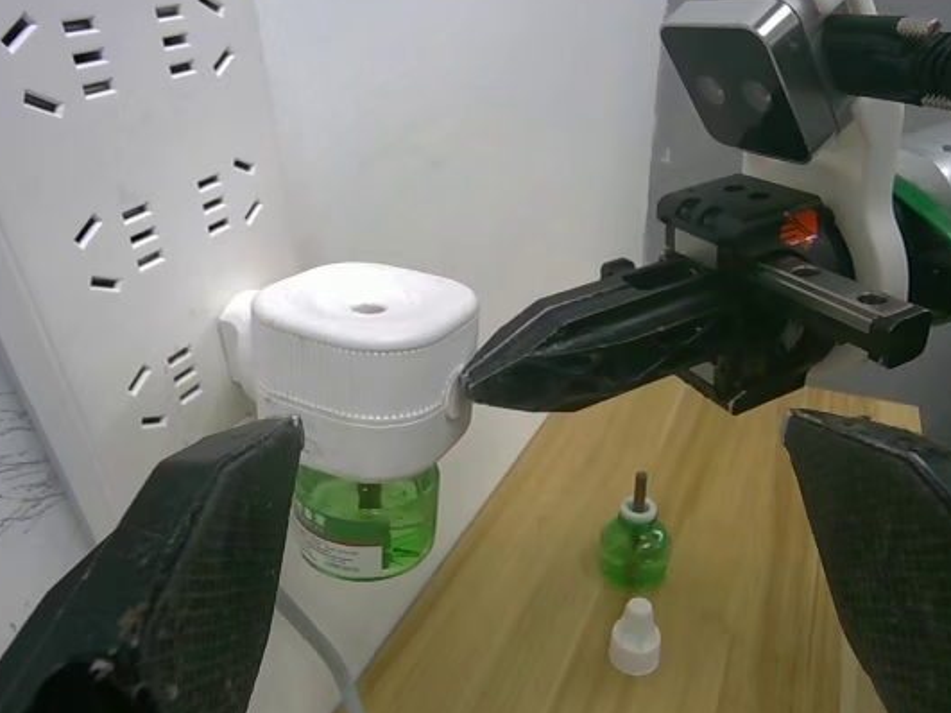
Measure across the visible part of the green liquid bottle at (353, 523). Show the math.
Real span ≈ 3.8 cm
Endpoints: (300, 524), (436, 522)
Apparent span = √((436 − 300)² + (524 − 522)²) = 136 px
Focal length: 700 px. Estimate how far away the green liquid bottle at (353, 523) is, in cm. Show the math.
Depth = focal length × real span ÷ apparent span = 700 × 3.8 ÷ 136 = 19.6 cm
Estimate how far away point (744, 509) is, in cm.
46.3
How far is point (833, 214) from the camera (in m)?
0.180
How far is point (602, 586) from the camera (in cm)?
40.9
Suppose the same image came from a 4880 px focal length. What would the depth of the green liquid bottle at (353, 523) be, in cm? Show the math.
Depth = focal length × real span ÷ apparent span = 4880 × 3.8 ÷ 136 = 136.4 cm
